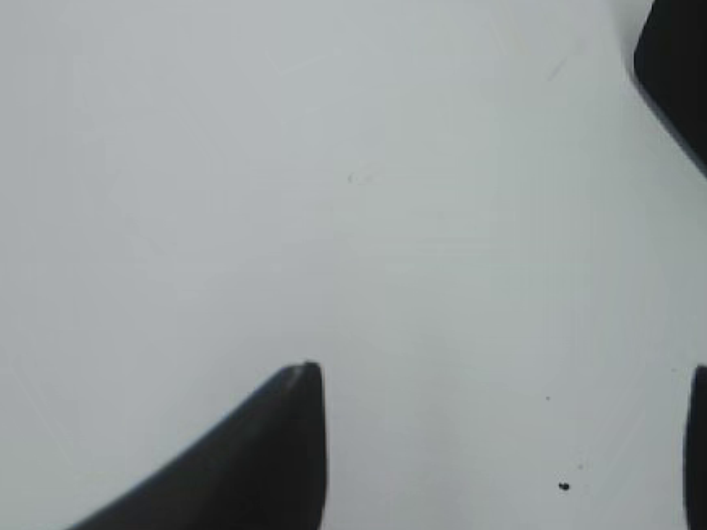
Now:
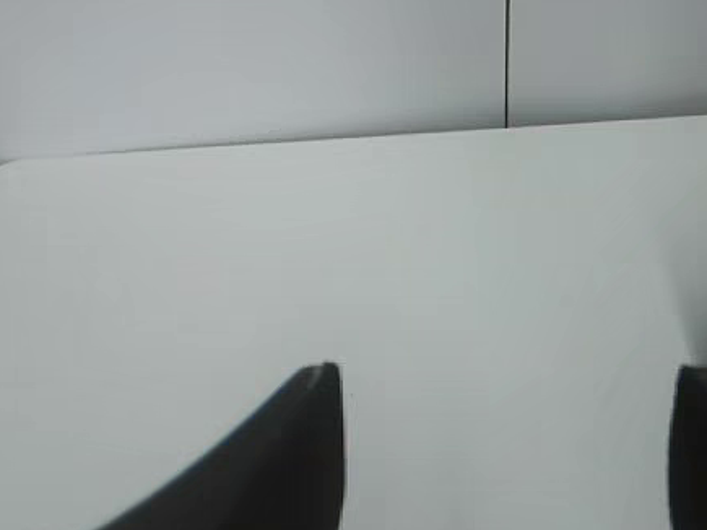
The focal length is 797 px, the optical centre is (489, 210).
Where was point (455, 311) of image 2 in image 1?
[430, 18]
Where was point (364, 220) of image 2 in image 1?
out of view
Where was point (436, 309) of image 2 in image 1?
[414, 16]
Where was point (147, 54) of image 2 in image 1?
out of view
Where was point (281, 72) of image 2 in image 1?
out of view
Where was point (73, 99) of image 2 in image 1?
out of view
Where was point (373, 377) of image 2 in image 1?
[363, 58]
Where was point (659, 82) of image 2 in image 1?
out of view
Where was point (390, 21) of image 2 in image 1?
out of view
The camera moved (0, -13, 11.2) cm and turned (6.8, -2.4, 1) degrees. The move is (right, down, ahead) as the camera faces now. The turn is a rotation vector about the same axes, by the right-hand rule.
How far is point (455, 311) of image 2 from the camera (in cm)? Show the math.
Same point in image 1: (430, 18)
Lens distortion: small
With the camera's turn undone = (430, 18) rotated by (-6.8, 2.4, -1) degrees = (462, 117)
Shift in y = 117 - 311 = -194 px
Pixels from centre = 117 - 210 = -93 px
Depth = (focal length * move down - pixels from centre * move ahead) / shift = (797 * (-13) - (-93) * 11.2) / (-194) = (-10361 - (-1041.6)) / (-194) = -9319.4 / (-194) = 48.0 cm
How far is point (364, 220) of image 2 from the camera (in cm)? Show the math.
Same point in image 1: out of view, so can't triangulate
Estimated depth ≈ 54.6 cm
